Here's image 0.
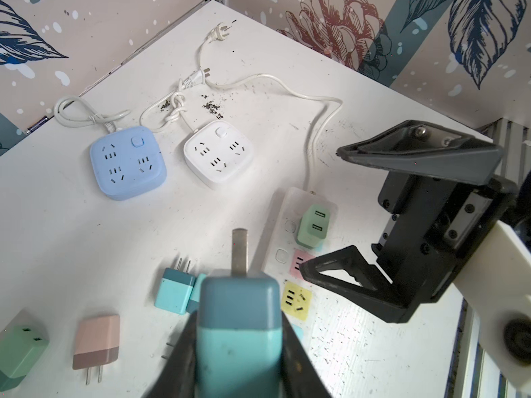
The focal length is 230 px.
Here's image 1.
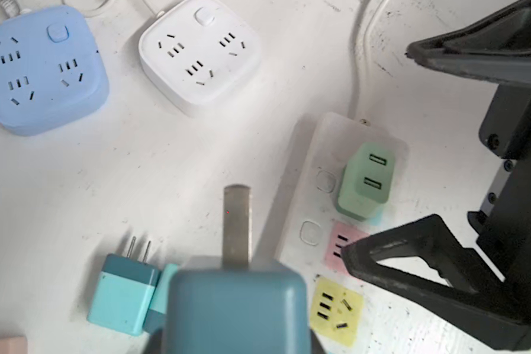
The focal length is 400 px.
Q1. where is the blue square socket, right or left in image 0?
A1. Left

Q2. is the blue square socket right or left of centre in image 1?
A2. Left

